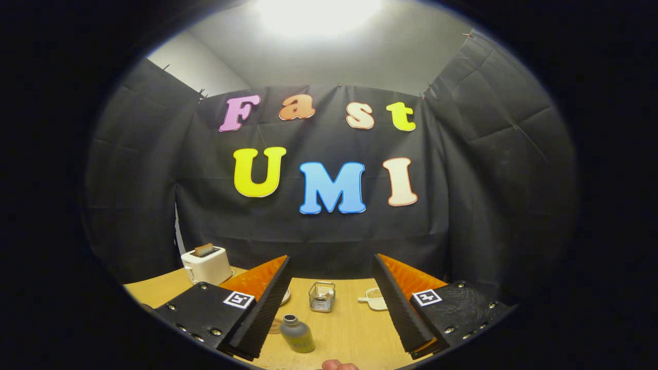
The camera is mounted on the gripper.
Question: Report the depth value at the small white dish at pixel (374, 299).
Answer: ~45.3 cm

Question: Find the depth of the white toaster at pixel (207, 265).
Answer: ~42.9 cm

Question: At what distance from the camera does the spot at (363, 187) appear?
Answer: ~81.3 cm

Question: which is nearer, the spot at (234, 136) or the spot at (304, 68)
Answer: the spot at (234, 136)

Question: What distance is the spot at (363, 119) from the camera at?
Answer: ~87.3 cm

Question: What distance is the spot at (437, 172) from the camera at?
Answer: ~81.3 cm

